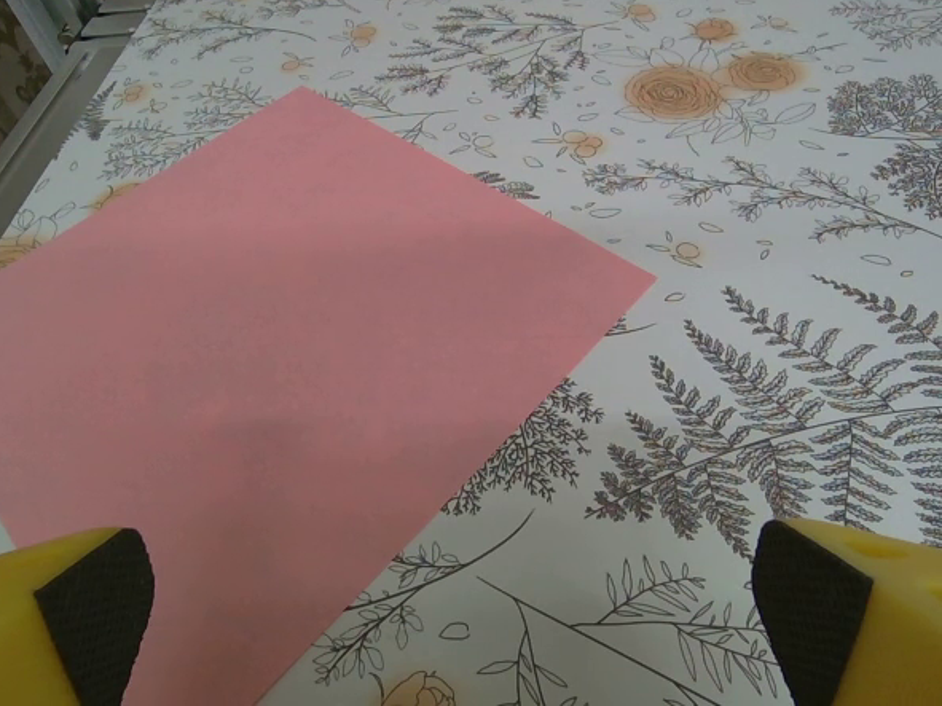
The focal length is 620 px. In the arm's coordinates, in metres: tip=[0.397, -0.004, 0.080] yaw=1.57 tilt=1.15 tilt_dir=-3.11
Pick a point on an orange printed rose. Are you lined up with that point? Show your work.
Orange printed rose: pixel (667, 91)
Where the gripper would land if lowered vertically: (471, 650)
Error right in the picture ≈ 0.094 m
Error up in the picture ≈ 0.213 m
Picture right, in the arm's axes = (cos(yaw), sin(yaw)) = (cos(1.57), sin(1.57)) = (0.001, 1.000)
Picture up, in the arm's axes = (-sin(yaw), cos(yaw)) = (-1.000, 0.001)
Move = error right × picture right + error up × picture up = 0.094 × (0.001, 1.000) + 0.213 × (-1.000, 0.001) = (-0.213, 0.094) m
New position = tip + move = (0.397, -0.004) + (-0.213, 0.094) = (0.184, 0.090) m
Length of the move = √((-0.213)² + 0.094²) = 0.233 m
Lined up (within 0.02 m)? 0.233 ≥ 0.02, so no
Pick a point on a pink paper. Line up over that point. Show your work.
Pink paper: pixel (263, 362)
Where the gripper would land if lowered vertically: (471, 650)
Error right in the picture ≈ -0.063 m
Error up in the picture ≈ 0.085 m
Picture right, in the arm's axes = (cos(yaw), sin(yaw)) = (cos(1.57), sin(1.57)) = (0.001, 1.000)
Picture up, in the arm's axes = (-sin(yaw), cos(yaw)) = (-1.000, 0.001)
Move = error right × picture right + error up × picture up = -0.063 × (0.001, 1.000) + 0.085 × (-1.000, 0.001) = (-0.085, -0.063) m
New position = tip + move = (0.397, -0.004) + (-0.085, -0.063) = (0.312, -0.067) m
Length of the move = √((-0.085)² + (-0.063)²) = 0.106 m
Lined up before moving (within 0.02 m)? 0.106 ≥ 0.02, so no
